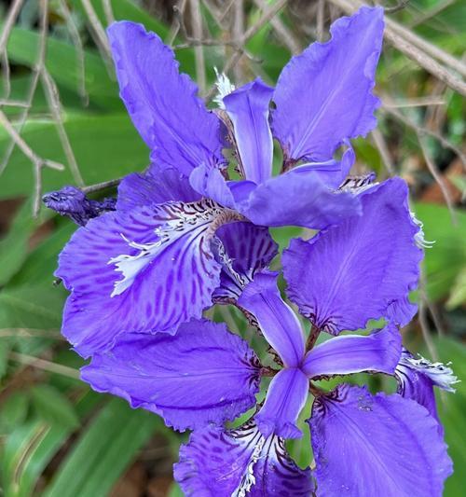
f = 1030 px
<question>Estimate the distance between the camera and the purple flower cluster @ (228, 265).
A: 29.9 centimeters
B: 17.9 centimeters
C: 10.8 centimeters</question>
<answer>A</answer>
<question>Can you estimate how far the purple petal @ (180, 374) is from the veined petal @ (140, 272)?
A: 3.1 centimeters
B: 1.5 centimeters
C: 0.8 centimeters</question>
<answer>A</answer>
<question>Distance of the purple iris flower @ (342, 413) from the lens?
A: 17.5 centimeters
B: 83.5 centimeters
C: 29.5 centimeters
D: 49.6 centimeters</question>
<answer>C</answer>
